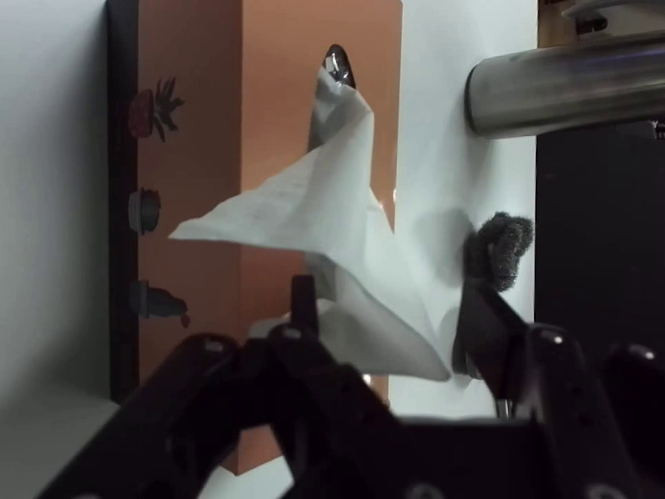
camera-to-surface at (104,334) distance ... 28.9 cm
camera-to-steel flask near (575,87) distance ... 53.7 cm
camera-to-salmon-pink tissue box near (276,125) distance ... 22.2 cm
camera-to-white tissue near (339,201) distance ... 16.1 cm
